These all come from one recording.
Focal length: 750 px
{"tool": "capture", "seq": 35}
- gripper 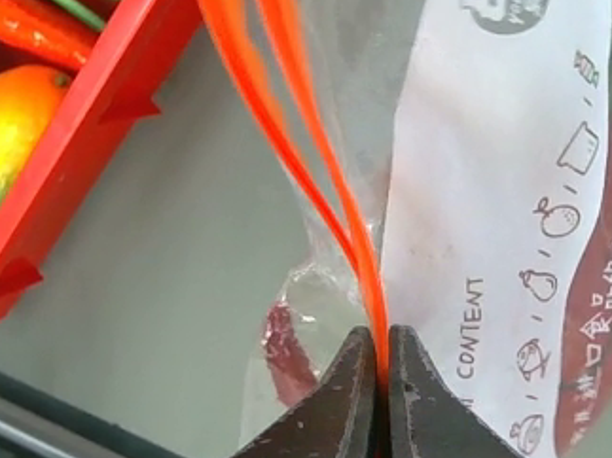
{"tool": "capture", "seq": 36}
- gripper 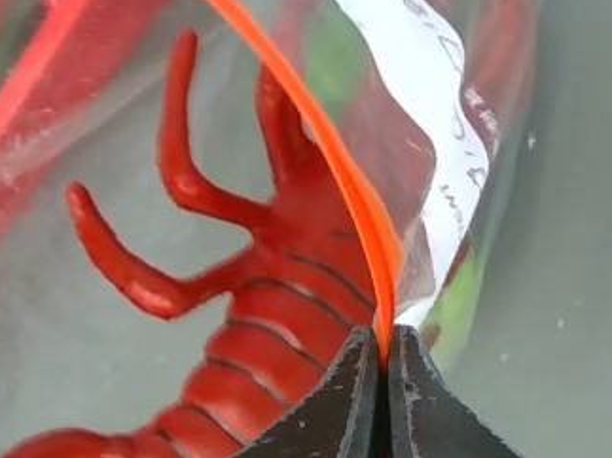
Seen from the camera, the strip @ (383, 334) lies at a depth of 5.4 inches.
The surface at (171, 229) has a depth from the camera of 16.9 inches.
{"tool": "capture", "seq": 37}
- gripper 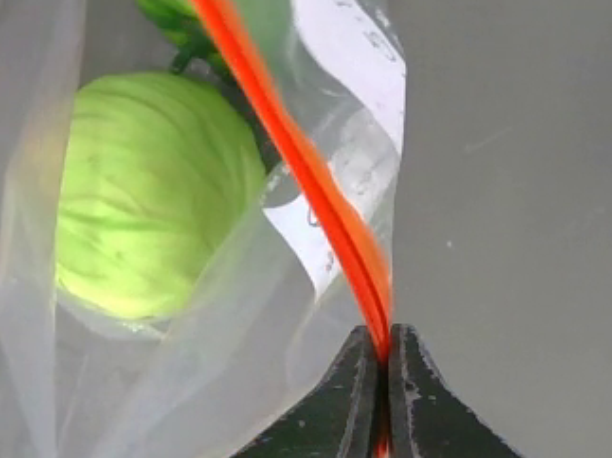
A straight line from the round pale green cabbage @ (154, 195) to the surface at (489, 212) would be 5.7 inches long.
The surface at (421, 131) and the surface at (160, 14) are 4.8 inches apart.
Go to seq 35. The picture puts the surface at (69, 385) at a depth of 19.9 inches.
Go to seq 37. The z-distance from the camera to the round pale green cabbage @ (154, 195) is 11.1 inches.
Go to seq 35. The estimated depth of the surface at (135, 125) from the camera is 16.8 inches.
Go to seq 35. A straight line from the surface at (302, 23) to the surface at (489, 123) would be 1.7 inches long.
